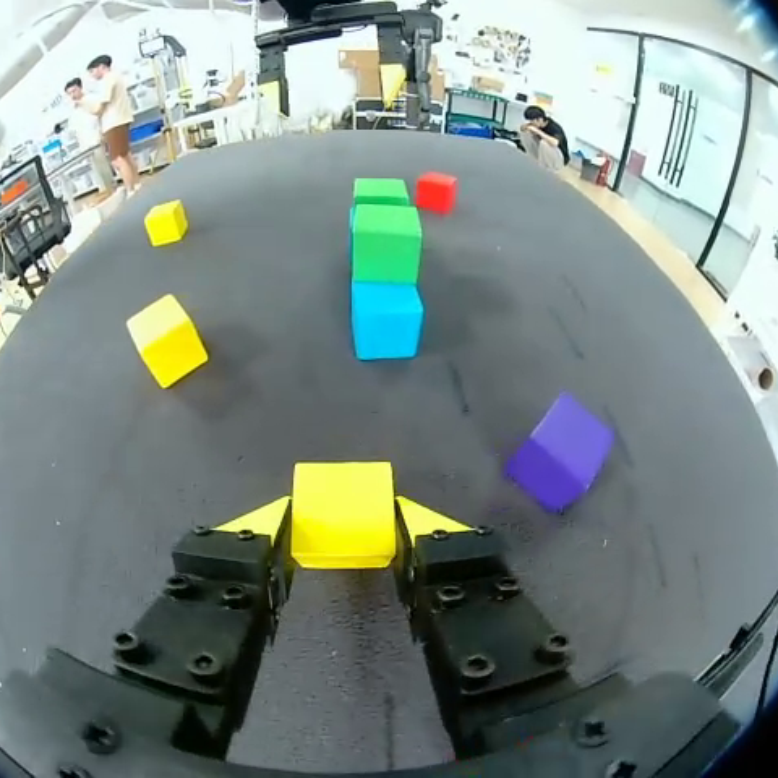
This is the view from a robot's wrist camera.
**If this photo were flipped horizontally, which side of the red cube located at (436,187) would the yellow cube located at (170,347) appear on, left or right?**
right

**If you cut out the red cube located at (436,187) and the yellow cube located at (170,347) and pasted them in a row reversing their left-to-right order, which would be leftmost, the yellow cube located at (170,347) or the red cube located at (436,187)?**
the red cube

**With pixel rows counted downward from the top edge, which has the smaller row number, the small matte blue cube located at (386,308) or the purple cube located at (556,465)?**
the small matte blue cube

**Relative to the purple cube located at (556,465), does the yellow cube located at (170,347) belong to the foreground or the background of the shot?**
the background

